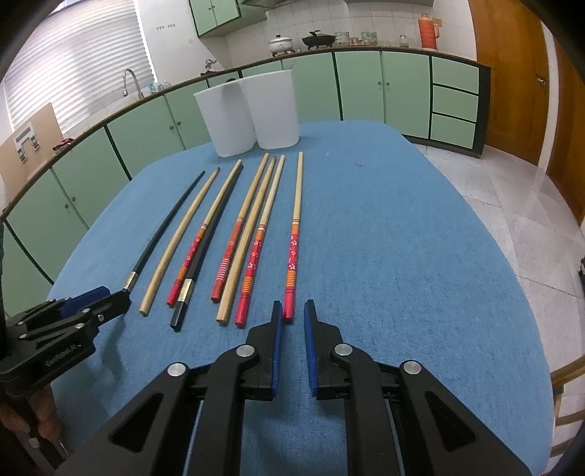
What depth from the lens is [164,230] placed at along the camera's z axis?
22.0cm

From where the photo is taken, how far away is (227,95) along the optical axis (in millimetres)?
258

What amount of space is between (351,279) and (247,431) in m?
0.108

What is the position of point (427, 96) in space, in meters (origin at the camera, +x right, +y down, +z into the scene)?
(0.966, -1.096, 1.110)

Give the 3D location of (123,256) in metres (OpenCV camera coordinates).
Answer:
(-0.195, 0.008, 0.205)

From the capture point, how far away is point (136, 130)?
3.463ft

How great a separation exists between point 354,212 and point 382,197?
0.036 meters

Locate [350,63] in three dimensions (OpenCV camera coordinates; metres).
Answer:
(0.432, -1.377, 1.206)

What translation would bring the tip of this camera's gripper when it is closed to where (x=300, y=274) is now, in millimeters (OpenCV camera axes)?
(4, -20, 19)

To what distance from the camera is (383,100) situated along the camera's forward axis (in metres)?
1.320

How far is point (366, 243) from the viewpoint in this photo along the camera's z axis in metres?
0.157

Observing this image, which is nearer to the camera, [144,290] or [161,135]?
[144,290]

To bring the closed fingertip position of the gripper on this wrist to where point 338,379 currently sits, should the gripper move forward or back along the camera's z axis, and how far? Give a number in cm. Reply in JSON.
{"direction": "back", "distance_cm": 6.7}

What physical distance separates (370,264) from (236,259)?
3.70 inches

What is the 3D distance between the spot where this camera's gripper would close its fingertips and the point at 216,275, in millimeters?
68

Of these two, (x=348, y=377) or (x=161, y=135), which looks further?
(x=161, y=135)

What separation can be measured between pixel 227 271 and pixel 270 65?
208.6 cm

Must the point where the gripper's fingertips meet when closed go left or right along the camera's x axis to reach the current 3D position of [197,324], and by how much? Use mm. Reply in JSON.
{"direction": "left", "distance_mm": 64}

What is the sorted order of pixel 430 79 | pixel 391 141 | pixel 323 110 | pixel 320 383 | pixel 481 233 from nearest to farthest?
pixel 320 383 < pixel 481 233 < pixel 391 141 < pixel 430 79 < pixel 323 110

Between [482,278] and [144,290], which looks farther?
[144,290]

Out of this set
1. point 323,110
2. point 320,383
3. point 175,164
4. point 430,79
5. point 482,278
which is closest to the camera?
point 320,383

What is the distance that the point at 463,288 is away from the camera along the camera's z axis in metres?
0.114

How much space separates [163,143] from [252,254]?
5.247 ft

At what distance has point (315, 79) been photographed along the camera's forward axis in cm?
143.5

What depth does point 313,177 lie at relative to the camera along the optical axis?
23.6cm

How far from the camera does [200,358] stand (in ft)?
0.379

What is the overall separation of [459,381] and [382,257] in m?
0.097
